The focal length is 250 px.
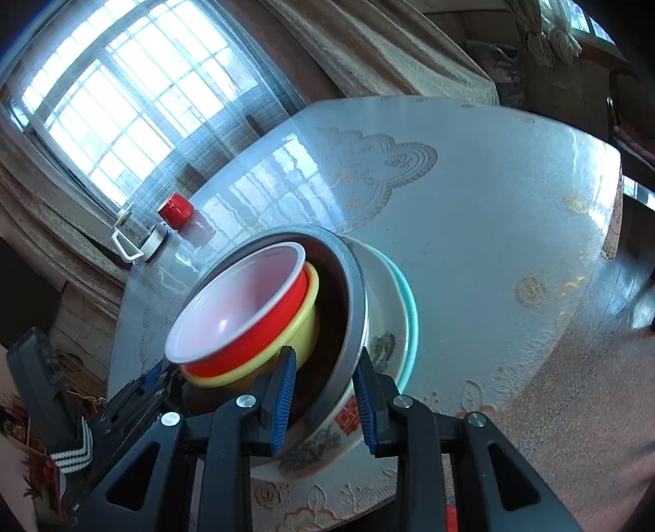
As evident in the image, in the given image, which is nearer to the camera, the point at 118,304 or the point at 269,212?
the point at 269,212

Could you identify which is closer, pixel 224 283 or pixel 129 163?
pixel 224 283

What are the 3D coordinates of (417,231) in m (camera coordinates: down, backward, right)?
(-0.050, -0.218, 0.088)

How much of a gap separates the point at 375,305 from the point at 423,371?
5.7cm

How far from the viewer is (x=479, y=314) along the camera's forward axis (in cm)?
15.1

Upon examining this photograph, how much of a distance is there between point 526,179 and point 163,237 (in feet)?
2.737

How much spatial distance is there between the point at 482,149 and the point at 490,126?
0.076 meters

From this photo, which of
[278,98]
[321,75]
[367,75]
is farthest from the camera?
[278,98]

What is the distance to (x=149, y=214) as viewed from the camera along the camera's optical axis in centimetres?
94.1

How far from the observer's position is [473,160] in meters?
0.231

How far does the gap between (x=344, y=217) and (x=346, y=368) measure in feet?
0.685

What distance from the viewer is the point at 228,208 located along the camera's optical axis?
497 millimetres

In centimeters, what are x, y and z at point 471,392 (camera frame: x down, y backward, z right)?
(6.7, -12.7, 9.3)

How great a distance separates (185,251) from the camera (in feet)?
1.623

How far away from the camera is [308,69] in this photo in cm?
76.5

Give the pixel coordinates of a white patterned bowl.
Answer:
[328,434]

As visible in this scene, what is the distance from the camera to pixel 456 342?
15.0 centimetres

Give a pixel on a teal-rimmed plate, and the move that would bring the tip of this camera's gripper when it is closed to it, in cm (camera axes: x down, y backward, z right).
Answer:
(412, 311), offset (-2.2, -0.9, 5.0)

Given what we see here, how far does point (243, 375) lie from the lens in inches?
4.63

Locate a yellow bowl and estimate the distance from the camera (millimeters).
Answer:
(305, 332), 129 millimeters
